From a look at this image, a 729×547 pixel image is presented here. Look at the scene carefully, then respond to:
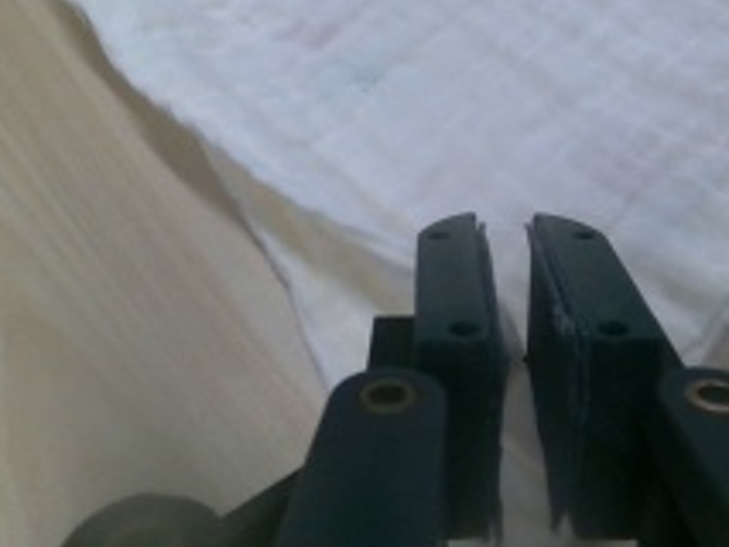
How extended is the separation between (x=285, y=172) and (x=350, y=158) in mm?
11

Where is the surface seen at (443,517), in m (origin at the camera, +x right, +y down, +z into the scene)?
(0.006, 0.019, 0.059)

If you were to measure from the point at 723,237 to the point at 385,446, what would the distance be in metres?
0.059

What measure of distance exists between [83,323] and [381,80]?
2.90 inches

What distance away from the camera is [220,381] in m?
0.134

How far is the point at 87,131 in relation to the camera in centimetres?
17.6

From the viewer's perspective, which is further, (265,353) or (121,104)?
(121,104)

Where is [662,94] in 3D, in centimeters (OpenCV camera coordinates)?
(4.7, -2.9, 11.3)

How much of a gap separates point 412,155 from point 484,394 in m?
0.060

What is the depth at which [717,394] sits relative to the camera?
0.219ft

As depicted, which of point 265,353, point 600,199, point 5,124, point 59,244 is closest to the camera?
point 600,199

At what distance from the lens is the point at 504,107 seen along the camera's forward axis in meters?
0.125

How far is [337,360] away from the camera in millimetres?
111

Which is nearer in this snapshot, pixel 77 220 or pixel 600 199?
pixel 600 199

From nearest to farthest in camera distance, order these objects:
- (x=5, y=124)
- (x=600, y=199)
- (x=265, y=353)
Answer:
(x=600, y=199) < (x=265, y=353) < (x=5, y=124)

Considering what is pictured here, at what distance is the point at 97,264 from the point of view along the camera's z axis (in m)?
0.155

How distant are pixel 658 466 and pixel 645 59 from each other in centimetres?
7.9

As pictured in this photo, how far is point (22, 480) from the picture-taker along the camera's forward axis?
137mm

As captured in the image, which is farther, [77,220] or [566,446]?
[77,220]

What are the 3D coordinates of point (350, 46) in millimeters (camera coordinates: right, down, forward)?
(-3, -46, 150)

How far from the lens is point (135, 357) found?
0.142m

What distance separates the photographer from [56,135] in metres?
0.178

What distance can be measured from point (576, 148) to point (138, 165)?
0.319 ft
